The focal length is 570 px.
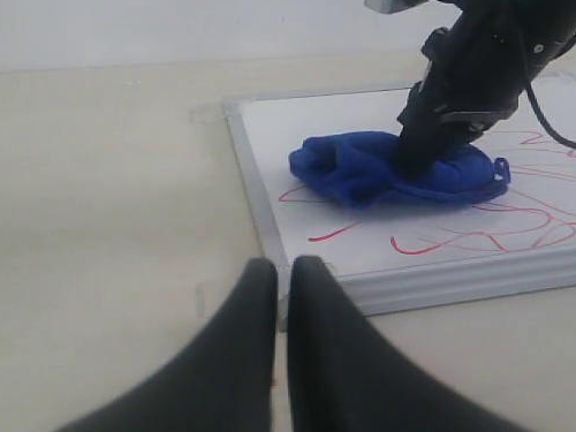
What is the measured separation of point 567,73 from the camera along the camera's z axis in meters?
0.638

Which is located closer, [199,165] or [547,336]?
[547,336]

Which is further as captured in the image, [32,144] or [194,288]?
[32,144]

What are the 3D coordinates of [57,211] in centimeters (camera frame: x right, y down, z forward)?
(-18.0, -0.4, 44.5)

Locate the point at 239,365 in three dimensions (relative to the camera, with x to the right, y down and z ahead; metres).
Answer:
(-0.006, 0.019, 0.076)

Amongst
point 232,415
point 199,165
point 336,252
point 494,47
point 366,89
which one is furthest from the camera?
point 366,89

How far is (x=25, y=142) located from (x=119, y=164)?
0.329 ft

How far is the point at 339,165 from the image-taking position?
422mm

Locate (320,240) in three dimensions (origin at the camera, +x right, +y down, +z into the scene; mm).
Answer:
(23, 17, 406)

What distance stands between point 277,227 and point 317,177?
5.1 cm

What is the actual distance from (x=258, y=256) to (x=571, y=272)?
0.207 meters

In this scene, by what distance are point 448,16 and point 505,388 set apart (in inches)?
20.48

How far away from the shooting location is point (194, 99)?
0.594 m

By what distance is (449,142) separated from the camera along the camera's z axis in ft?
1.314

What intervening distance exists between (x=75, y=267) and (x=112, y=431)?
36.5 centimetres

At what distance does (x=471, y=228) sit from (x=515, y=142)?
145 millimetres

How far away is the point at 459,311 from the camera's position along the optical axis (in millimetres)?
361

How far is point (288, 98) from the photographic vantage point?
58.7 centimetres

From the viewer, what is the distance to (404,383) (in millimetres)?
72

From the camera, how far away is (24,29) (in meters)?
0.621

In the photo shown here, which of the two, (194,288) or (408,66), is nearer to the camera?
(194,288)

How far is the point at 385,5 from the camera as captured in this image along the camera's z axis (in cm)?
35.3

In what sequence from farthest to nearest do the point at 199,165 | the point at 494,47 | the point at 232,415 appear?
the point at 199,165
the point at 494,47
the point at 232,415
